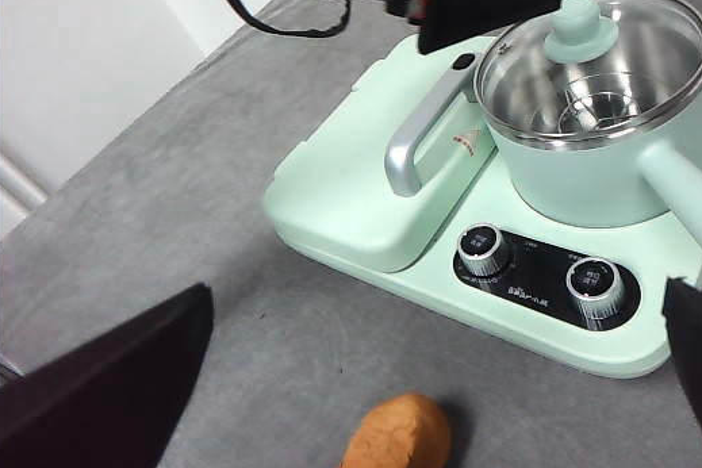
Under 27 centimetres from my fingertips to the long side handle at (457, 81)? Answer yes or no. no
What distance lies between the lid at (605, 68) and the tips of the gripper? Answer in a sentence. The separation between the fingertips and the lid at (605, 68) measures 33 centimetres.
